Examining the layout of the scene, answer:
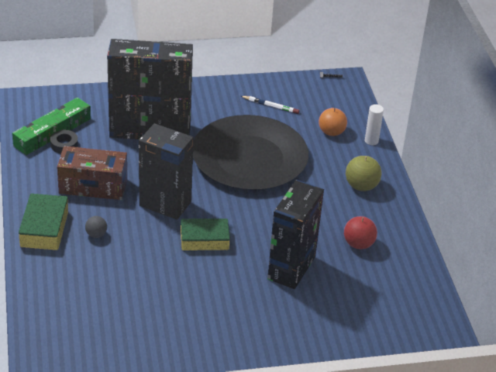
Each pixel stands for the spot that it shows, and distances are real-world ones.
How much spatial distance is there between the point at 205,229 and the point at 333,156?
384 millimetres

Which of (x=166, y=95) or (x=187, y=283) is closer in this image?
(x=187, y=283)

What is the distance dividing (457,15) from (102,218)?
882mm

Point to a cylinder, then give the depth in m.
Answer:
(373,124), 2.567 m

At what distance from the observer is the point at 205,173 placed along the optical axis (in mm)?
2472

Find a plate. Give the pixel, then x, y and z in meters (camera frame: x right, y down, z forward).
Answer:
[250,152], at (0.006, -0.072, 2.559)

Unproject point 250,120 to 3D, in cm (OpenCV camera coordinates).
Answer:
(0.6, -14.3, 262.1)

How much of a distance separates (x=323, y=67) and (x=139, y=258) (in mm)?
2238

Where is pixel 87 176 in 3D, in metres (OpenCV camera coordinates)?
(-0.320, -0.019, 2.393)

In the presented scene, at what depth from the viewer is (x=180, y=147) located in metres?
2.296

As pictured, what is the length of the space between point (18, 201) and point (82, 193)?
0.127 metres

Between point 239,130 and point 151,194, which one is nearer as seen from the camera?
point 151,194

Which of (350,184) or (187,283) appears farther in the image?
(350,184)

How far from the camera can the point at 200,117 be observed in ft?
8.684

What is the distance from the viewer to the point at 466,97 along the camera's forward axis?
8.393 feet

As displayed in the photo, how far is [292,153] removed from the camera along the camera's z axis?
100.56 inches

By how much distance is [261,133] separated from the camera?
260.4cm

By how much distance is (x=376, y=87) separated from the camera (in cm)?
434.0

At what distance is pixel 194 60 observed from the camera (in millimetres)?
4406
